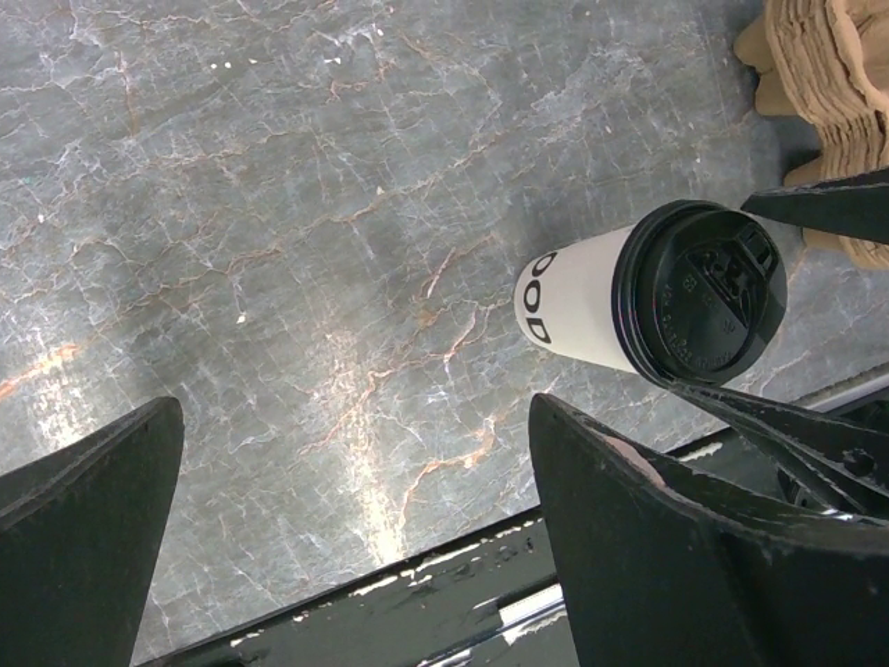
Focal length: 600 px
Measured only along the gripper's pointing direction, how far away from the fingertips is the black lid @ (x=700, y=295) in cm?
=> 10.0 cm.
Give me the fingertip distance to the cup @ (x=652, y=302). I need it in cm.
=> 17.1 cm.
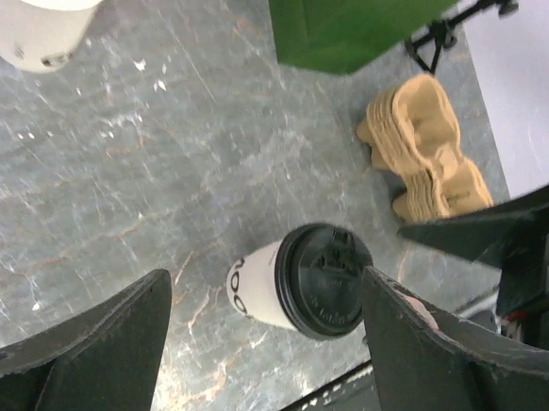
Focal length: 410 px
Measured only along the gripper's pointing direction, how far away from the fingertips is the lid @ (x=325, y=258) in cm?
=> 9.3 cm.
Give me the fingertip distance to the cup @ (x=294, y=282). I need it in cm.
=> 14.2 cm.
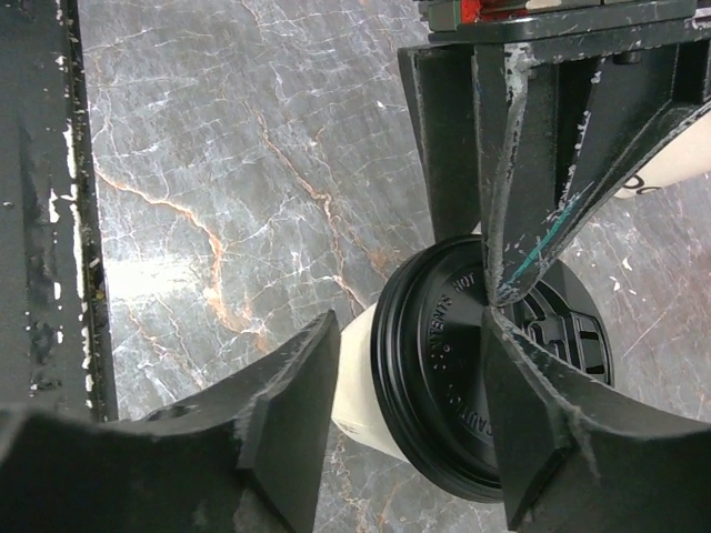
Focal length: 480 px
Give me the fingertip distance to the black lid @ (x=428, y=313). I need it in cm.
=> 0.7 cm.
